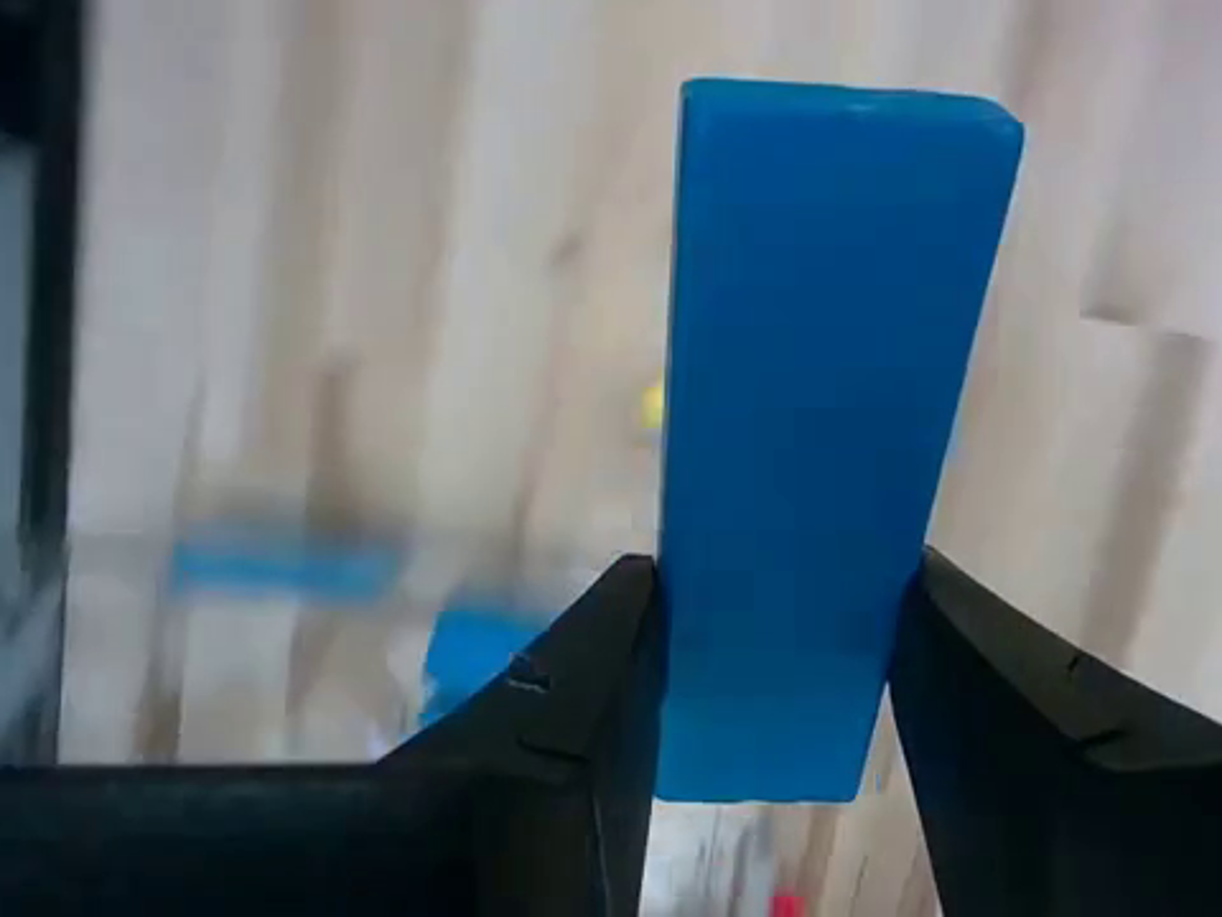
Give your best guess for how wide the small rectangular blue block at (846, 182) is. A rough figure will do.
29 mm

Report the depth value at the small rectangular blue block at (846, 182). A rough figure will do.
73 mm

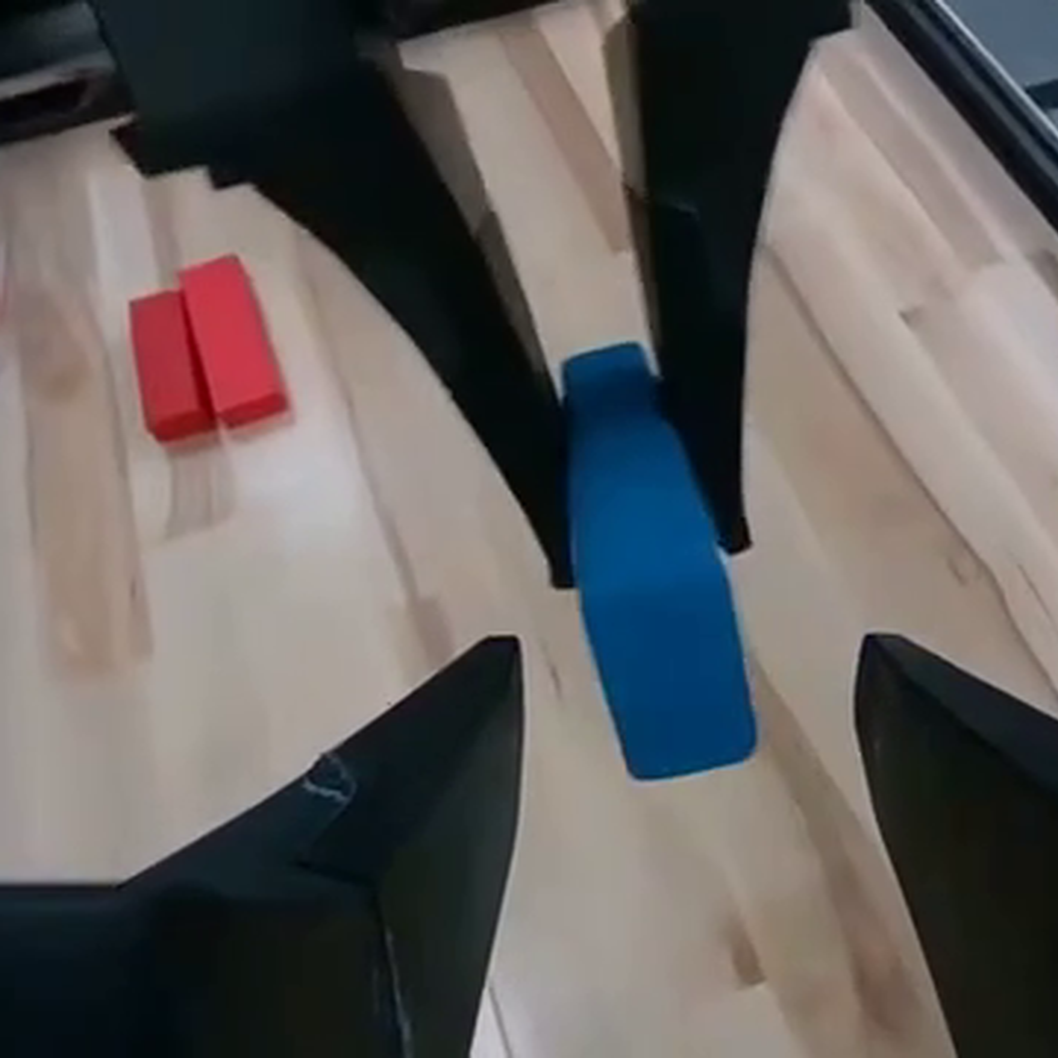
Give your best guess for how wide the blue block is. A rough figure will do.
15 mm

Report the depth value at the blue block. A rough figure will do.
99 mm

